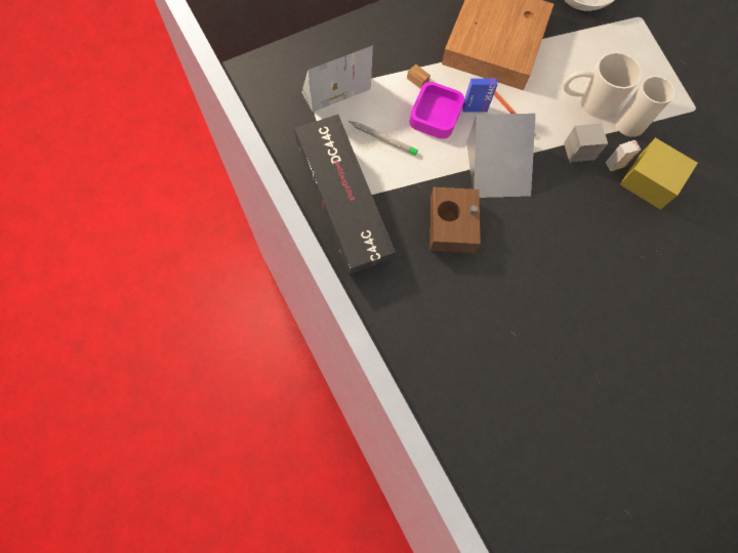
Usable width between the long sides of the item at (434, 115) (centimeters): 6.4 centimetres
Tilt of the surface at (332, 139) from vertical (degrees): 81°
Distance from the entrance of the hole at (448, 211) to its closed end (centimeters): 3.0 centimetres
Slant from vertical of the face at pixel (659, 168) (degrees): 90°
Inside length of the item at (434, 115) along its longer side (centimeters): 7.3 centimetres
